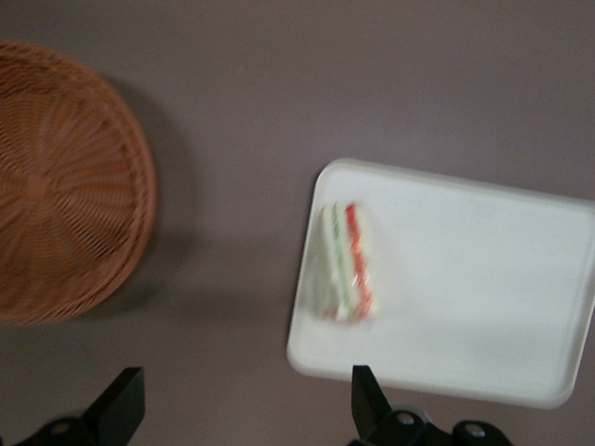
- foreground pick, the spot at pixel [402, 360] vs the spot at pixel [124, 405]: the spot at pixel [124, 405]
- distance from the spot at pixel [224, 85] to the spot at pixel [102, 280]: 26 cm
- depth reading for the spot at pixel [358, 190]: 44 cm
